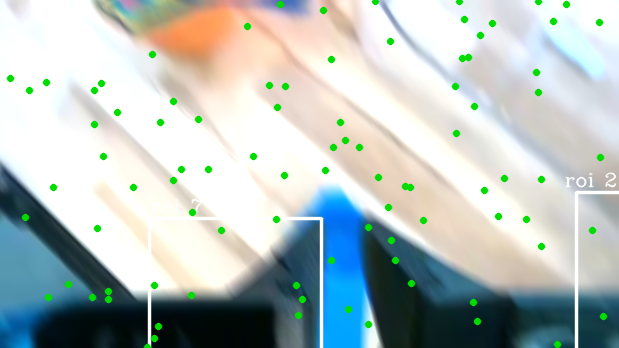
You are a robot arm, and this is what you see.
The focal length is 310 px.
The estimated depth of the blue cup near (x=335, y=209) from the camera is two hundred twenty millimetres.
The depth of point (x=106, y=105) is two hundred forty-seven millimetres.
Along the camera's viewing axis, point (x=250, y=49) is two hundred thirty-five millimetres out.
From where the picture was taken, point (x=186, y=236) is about two hundred forty-two millimetres away.
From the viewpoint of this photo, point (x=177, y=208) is two hundred forty-three millimetres away.
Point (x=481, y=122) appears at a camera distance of two hundred nineteen millimetres.
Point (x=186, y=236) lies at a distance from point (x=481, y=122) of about two hundred thirty-four millimetres.
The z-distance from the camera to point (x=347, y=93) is two hundred twenty-eight millimetres.
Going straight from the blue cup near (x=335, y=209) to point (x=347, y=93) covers eighty-five millimetres.
